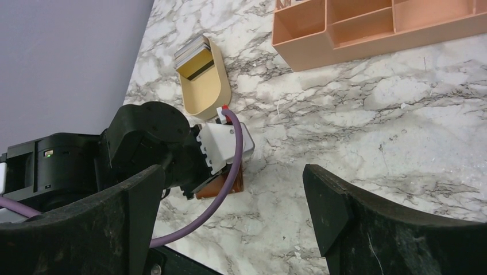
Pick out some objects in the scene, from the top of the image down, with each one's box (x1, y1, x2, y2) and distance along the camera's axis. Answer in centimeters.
1. beige plastic container: [272, 0, 487, 71], 43.5 cm
2. beige plastic container: [179, 39, 231, 120], 55.2 cm

